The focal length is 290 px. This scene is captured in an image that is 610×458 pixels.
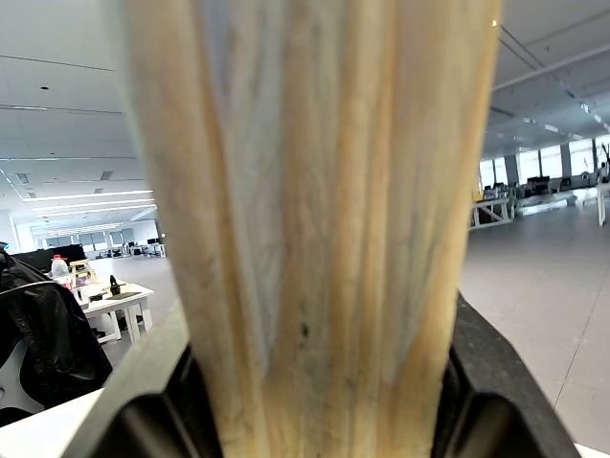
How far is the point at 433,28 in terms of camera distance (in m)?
0.044

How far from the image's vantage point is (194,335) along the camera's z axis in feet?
0.194

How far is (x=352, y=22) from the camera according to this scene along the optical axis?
4.4 cm

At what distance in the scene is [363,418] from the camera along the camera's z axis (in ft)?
0.198

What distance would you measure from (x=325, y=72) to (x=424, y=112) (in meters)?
0.017

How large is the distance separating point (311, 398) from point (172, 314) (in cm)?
3.8

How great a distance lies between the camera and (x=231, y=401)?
62 mm

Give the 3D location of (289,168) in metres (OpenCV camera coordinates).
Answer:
(-0.003, -0.010, 0.050)

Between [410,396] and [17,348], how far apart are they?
47.44 inches

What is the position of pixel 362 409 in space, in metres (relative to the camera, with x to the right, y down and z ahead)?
(0.012, 0.039, 0.060)

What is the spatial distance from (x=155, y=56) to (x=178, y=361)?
0.178 feet

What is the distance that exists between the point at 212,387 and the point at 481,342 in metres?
0.057

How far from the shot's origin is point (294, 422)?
0.062 metres

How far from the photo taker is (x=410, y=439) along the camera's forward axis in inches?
2.35

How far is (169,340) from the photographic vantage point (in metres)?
0.063

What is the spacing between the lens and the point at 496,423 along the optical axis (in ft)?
0.158

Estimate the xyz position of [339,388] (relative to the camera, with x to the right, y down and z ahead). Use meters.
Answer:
(0.007, 0.033, 0.059)
